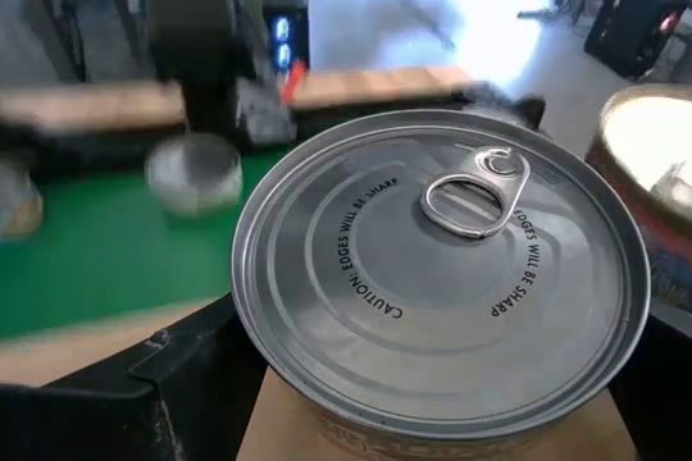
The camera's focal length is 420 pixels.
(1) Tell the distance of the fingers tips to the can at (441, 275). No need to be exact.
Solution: 1 in
